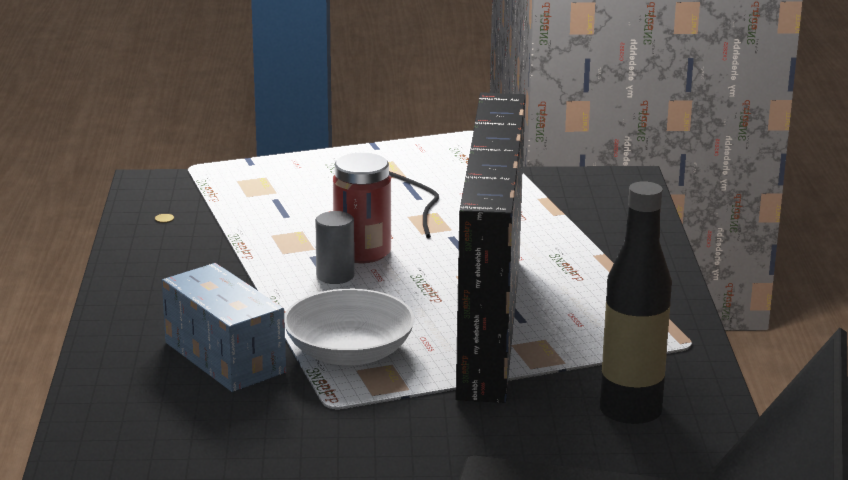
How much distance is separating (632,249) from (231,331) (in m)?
0.39

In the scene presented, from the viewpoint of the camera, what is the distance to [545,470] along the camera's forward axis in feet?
5.22

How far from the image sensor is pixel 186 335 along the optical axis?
1.78 meters

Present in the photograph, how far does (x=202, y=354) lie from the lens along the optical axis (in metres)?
1.76

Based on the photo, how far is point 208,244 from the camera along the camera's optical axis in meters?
2.03

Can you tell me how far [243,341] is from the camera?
5.639 ft

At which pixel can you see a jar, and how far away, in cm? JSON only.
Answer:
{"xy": [365, 202], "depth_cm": 194.8}

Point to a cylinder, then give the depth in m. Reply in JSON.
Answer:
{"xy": [334, 247], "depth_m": 1.919}

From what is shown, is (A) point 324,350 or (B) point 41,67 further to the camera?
(B) point 41,67

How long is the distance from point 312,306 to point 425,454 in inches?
10.41

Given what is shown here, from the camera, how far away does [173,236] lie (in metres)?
2.05

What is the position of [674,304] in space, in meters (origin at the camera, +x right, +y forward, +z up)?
(0.269, 1.909, -0.069)

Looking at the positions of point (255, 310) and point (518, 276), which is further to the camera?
point (518, 276)

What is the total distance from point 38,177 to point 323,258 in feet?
6.67

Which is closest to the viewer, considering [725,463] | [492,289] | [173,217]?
[725,463]

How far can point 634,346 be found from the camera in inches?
64.99

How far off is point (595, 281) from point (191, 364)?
1.511 ft

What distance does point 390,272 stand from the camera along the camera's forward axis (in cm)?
196.6

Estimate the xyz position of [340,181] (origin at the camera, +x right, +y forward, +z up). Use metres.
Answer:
(-0.092, 1.954, 0.064)
